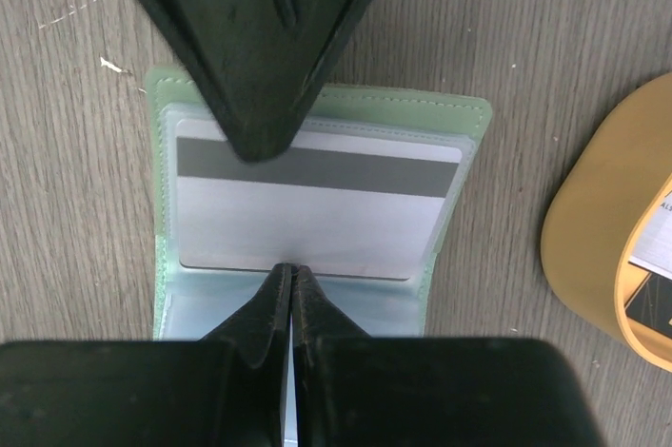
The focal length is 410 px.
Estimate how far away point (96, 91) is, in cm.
13.0
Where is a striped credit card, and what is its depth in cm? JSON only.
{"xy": [308, 214], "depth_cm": 14.3}
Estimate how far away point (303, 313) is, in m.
0.096
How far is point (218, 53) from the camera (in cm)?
8.3
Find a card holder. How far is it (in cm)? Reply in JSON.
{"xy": [456, 113], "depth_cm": 14.4}
